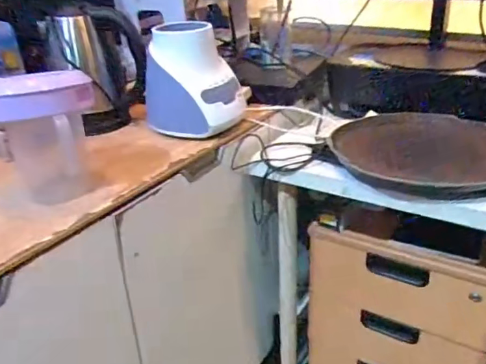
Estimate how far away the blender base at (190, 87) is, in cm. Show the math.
Edge pixels: (196, 20), (196, 139)
Physical size ≈ 22.3 cm
Size in pixels = 139 - 20 = 119 px
Focal length ≈ 470 px
Distance from the camera = focal length * physical size / size in pixels = 470 * 22.3 / 119 = 88.1 cm
